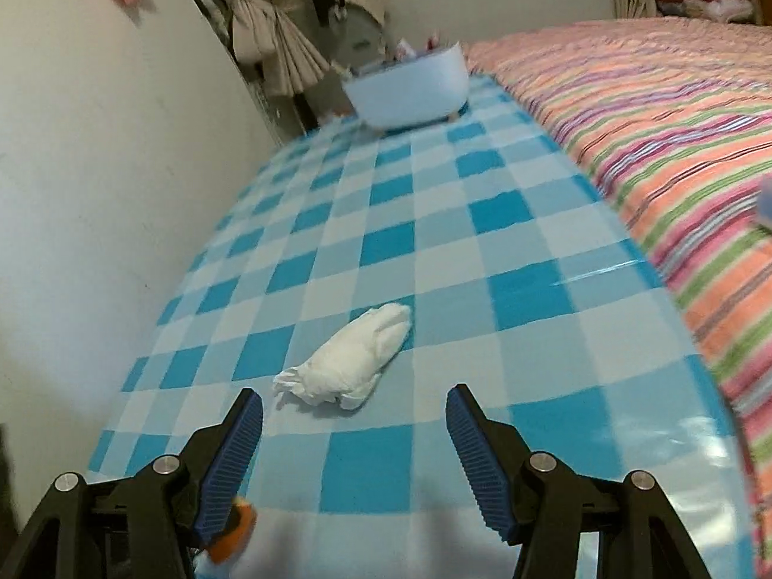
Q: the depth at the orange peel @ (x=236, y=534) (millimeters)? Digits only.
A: 174
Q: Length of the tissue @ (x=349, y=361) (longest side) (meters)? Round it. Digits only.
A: 0.09
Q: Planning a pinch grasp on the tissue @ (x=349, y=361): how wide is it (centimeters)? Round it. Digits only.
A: 4
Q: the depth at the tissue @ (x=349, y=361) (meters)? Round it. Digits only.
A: 0.22
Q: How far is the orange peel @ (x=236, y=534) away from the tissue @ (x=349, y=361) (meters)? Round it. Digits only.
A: 0.13
